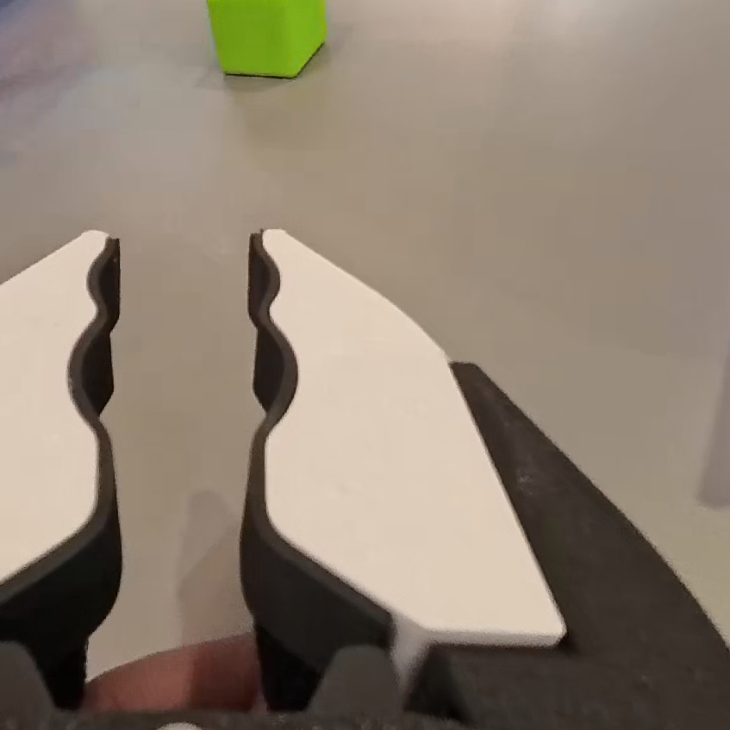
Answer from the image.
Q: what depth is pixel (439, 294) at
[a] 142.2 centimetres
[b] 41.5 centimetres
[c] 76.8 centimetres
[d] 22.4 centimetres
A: [d] 22.4 centimetres
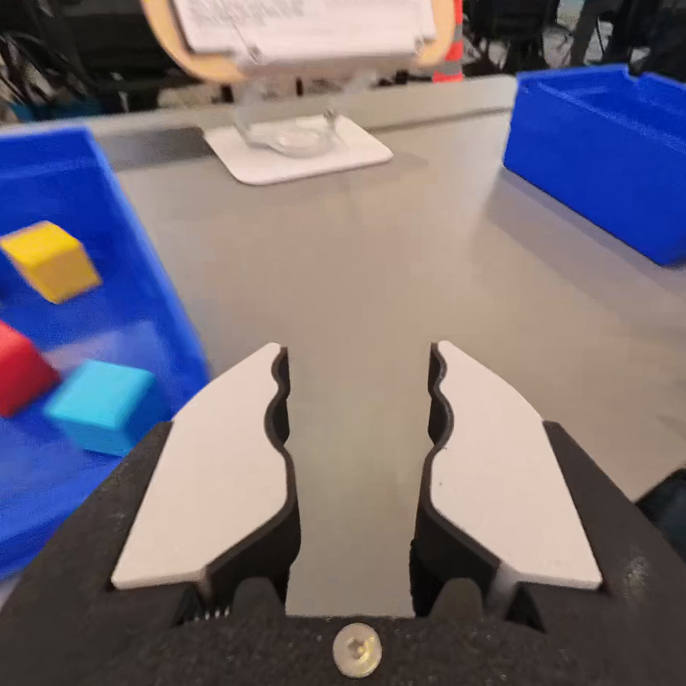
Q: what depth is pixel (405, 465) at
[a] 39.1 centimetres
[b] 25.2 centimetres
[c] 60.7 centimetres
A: [b] 25.2 centimetres
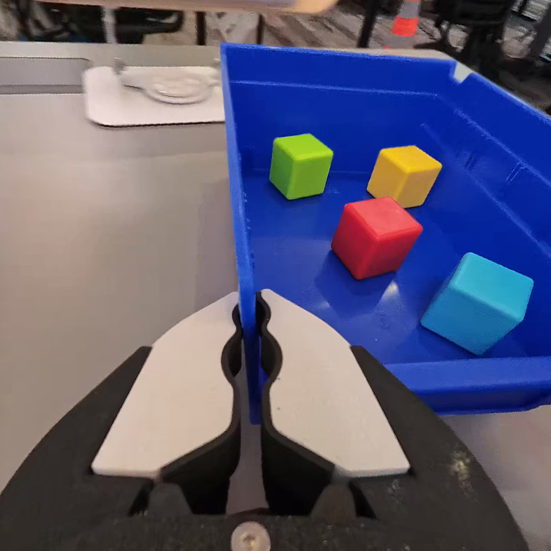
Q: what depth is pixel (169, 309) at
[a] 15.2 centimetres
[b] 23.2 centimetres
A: [b] 23.2 centimetres
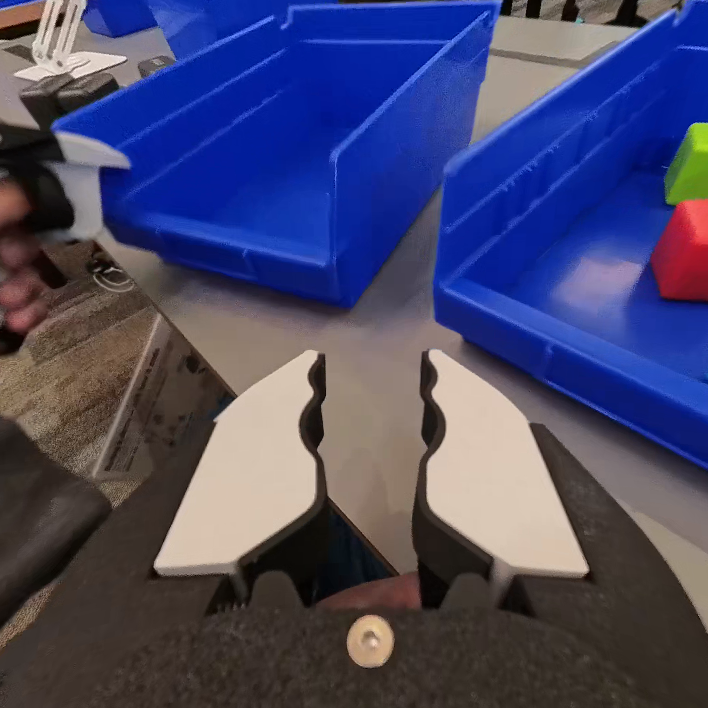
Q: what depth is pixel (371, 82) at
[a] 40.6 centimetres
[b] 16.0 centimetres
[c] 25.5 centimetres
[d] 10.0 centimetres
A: [a] 40.6 centimetres
